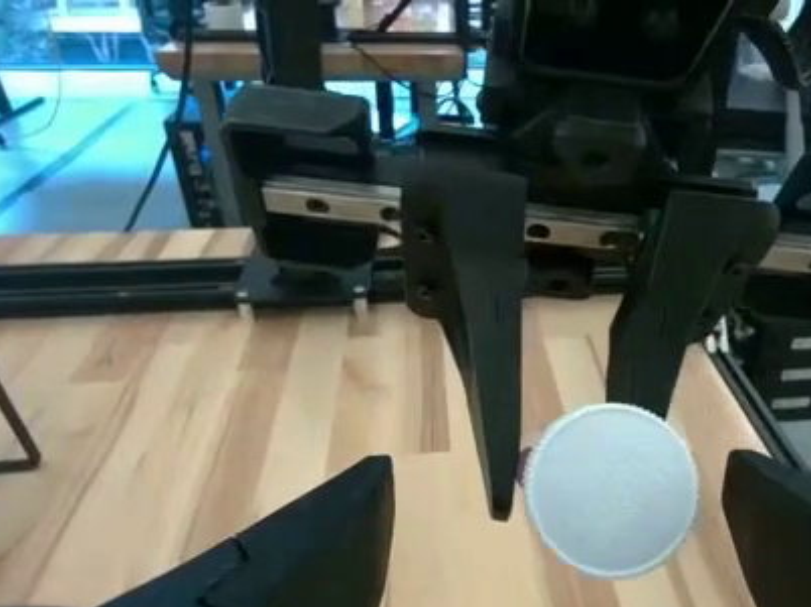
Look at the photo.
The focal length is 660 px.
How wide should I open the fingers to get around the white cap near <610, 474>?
2.7 cm.
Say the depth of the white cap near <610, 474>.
10.3 cm.
